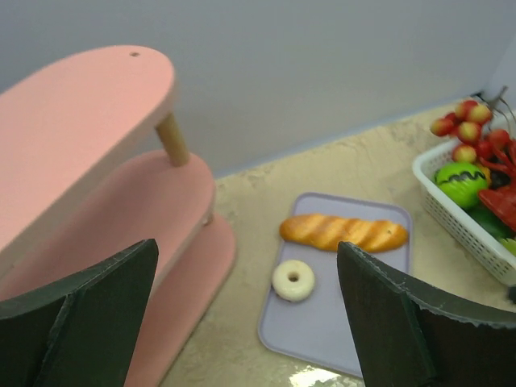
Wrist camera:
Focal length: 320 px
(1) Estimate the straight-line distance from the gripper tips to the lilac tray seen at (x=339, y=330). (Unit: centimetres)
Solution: approximately 40.0 cm
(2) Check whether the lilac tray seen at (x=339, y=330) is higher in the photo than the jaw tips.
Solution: no
